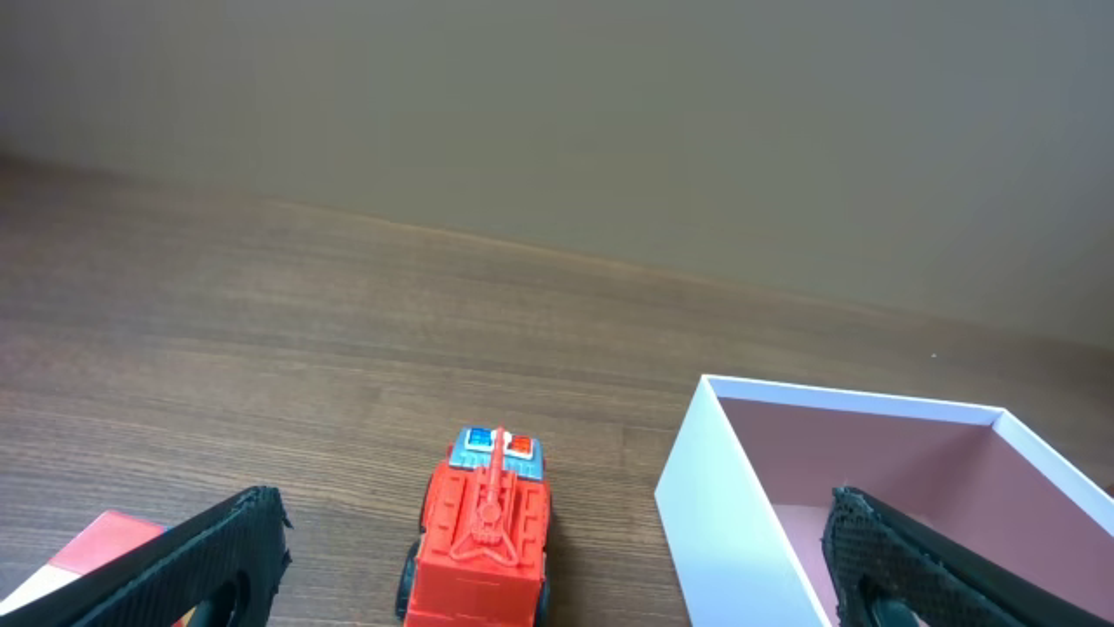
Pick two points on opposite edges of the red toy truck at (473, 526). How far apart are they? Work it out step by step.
Real span ≈ 4.8 cm
Endpoints: (420, 526), (547, 526)
Apparent span = 547 − 420 = 127 px
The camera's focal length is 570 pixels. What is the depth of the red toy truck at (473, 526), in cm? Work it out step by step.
Depth = focal length × real span / apparent span = 570 × 4.8 / 127 = 21.5 cm
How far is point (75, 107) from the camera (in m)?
0.55
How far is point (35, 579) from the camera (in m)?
0.18
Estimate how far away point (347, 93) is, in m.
0.54
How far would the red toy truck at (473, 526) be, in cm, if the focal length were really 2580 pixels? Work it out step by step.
Depth = focal length × real span / apparent span = 2580 × 4.8 / 127 = 97.5 cm
